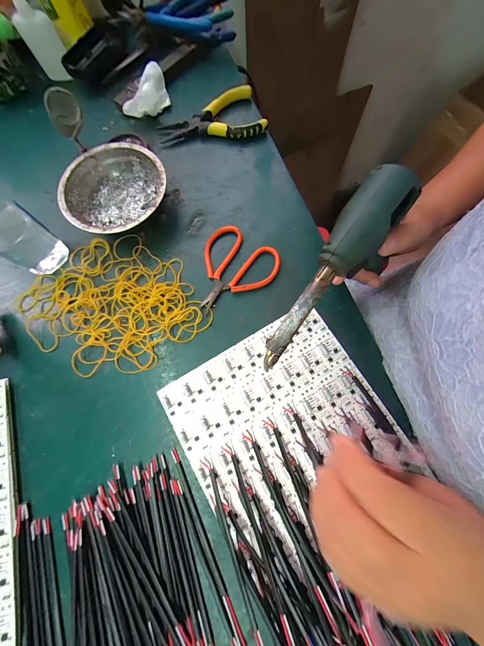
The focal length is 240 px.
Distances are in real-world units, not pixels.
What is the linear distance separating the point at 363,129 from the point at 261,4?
0.449 meters

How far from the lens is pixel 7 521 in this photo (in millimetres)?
232

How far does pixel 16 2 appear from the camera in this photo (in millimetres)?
308

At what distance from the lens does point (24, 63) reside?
0.364 meters

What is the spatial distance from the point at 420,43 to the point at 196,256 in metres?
0.773

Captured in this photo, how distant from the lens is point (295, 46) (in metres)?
0.467

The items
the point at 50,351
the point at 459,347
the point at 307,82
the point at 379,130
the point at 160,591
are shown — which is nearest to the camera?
the point at 459,347

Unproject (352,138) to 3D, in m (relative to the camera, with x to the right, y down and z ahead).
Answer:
(0.329, -0.549, 0.716)

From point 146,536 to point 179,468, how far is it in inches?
2.43

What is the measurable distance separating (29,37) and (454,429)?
670 millimetres

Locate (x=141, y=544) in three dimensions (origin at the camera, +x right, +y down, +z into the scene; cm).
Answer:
(-9.4, 20.7, 22.6)

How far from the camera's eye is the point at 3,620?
21.1cm

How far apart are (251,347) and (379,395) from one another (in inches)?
5.72

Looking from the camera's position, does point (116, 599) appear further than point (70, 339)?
No

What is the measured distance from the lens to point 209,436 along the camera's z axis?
25.3 cm

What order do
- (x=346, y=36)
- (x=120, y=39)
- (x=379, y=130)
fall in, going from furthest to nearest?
(x=379, y=130), (x=346, y=36), (x=120, y=39)

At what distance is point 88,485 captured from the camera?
24.5cm

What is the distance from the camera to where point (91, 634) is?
0.692 feet

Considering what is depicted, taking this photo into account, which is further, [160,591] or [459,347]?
[160,591]

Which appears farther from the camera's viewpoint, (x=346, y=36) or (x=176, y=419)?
(x=346, y=36)

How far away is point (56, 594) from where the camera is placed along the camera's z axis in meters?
0.220

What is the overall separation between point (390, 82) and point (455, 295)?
29.53 inches

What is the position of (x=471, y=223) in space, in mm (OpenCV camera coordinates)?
(174, -75, 183)
